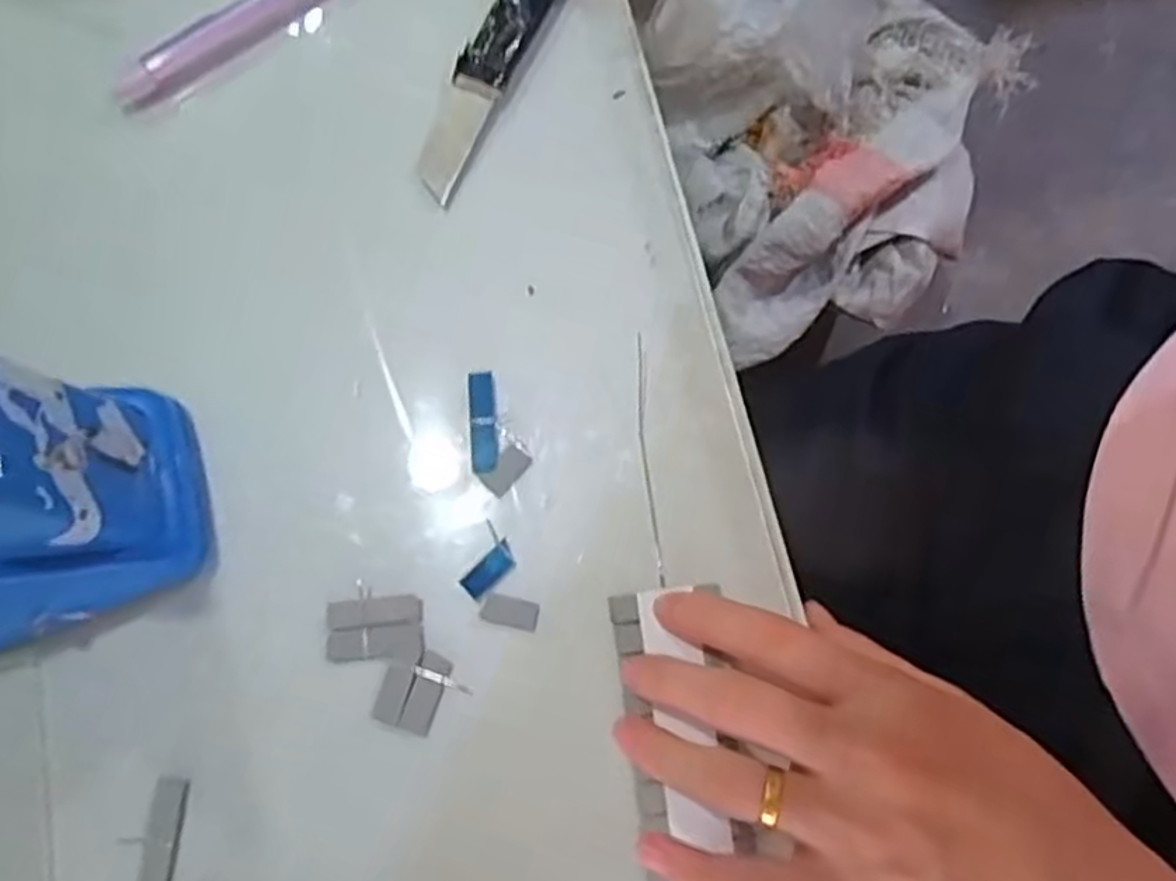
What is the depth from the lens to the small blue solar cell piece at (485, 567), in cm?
30.7
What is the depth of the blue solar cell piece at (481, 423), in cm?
31.9
